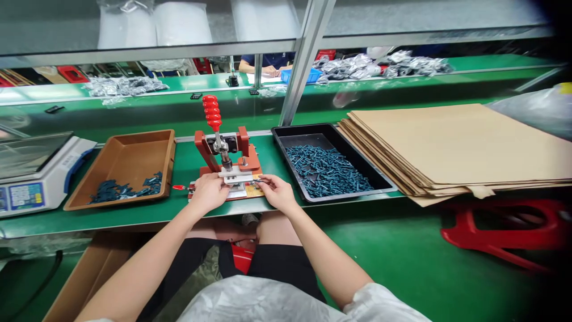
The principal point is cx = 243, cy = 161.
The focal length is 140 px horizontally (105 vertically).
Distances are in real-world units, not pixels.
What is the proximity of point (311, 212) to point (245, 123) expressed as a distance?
1.597 meters

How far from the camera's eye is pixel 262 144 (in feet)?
1.838

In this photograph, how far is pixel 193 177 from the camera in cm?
50.7

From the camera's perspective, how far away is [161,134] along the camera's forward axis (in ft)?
1.949

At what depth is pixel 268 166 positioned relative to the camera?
1.798 ft

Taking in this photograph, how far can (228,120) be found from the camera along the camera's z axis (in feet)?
5.028

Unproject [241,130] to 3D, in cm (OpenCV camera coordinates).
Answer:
(-0.5, -8.7, 30.0)

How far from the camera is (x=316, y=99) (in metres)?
1.392

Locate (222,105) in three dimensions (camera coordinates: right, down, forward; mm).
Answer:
(-205, -711, 1358)

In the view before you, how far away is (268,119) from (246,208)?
3.316 feet

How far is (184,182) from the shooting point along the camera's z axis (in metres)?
0.484

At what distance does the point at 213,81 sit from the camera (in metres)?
3.412

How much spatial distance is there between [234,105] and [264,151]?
38.59 inches

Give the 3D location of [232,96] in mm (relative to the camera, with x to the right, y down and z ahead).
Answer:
(-97, -706, 1149)

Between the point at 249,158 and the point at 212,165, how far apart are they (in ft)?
0.337

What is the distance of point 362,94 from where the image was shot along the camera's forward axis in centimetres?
124.7

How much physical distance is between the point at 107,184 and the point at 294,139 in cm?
69.8
